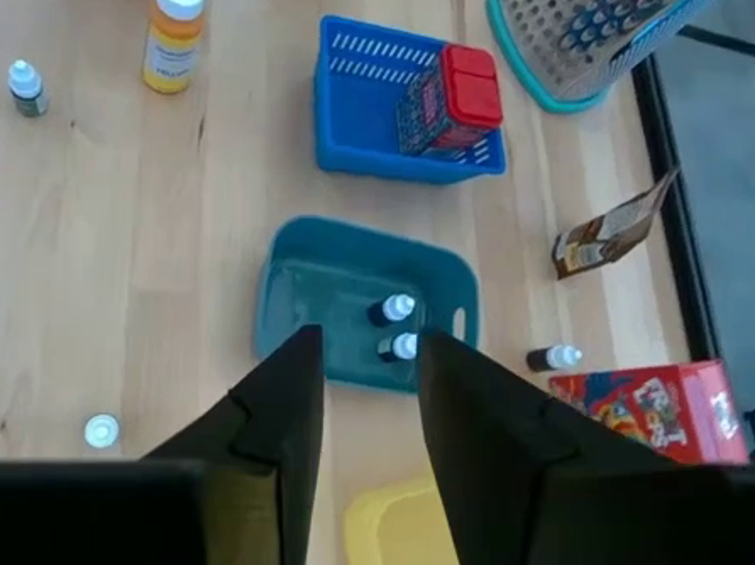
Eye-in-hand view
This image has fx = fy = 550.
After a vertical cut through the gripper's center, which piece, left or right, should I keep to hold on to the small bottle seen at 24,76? left
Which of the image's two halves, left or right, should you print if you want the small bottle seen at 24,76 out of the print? right
